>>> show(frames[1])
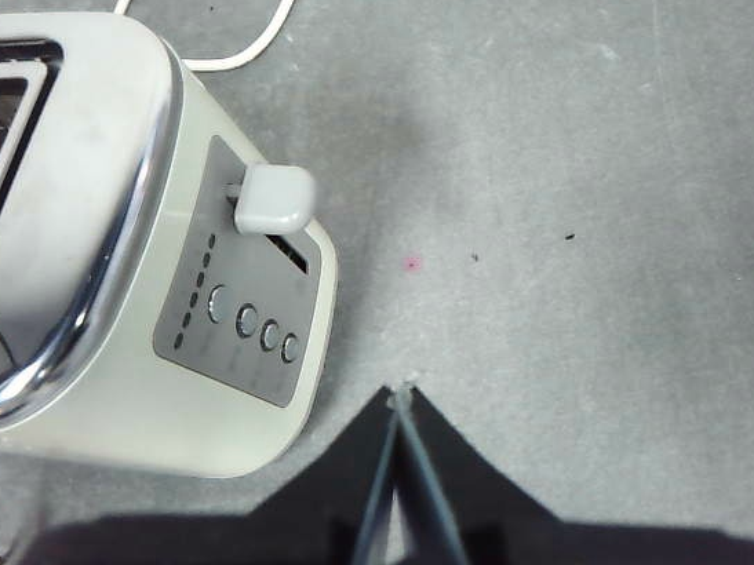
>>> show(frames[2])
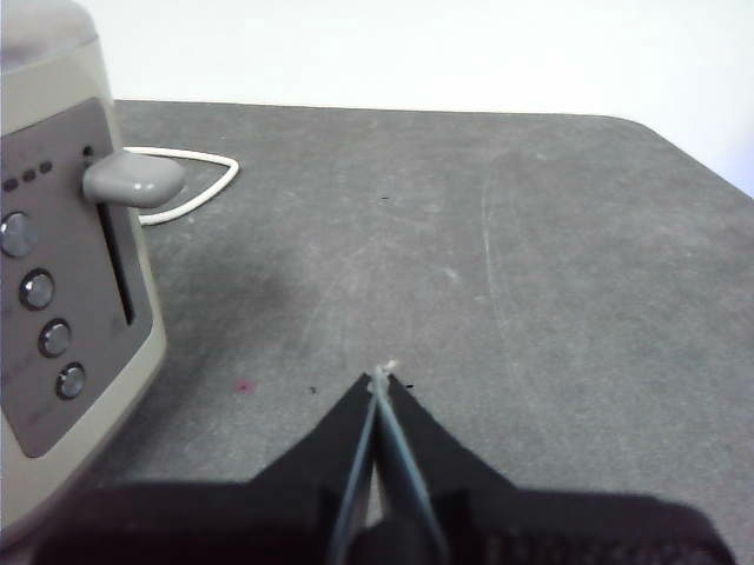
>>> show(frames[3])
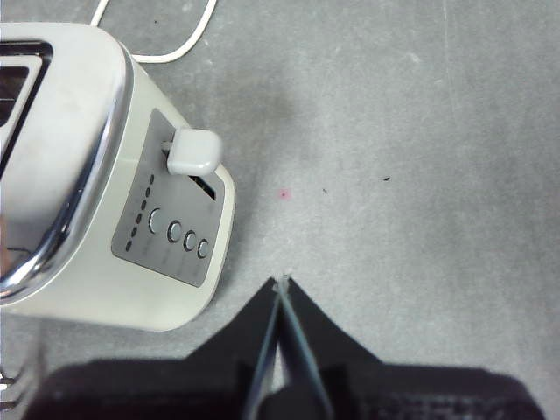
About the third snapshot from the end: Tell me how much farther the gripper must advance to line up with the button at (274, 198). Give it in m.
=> 0.114 m
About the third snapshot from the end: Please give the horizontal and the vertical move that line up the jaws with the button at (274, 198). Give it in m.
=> 0.050 m to the left / 0.015 m up
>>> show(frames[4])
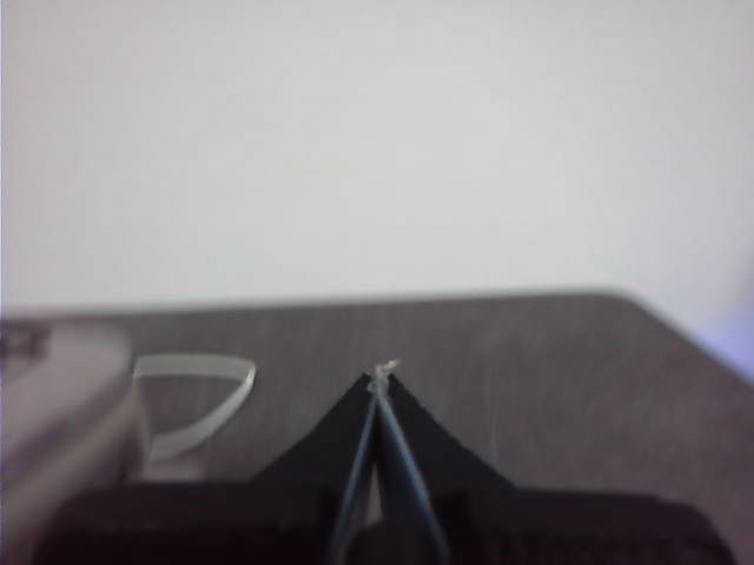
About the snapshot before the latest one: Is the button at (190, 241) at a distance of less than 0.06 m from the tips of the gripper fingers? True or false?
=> False
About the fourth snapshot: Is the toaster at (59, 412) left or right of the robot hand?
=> Left
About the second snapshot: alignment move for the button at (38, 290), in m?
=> 0.116 m to the left / 0.005 m up
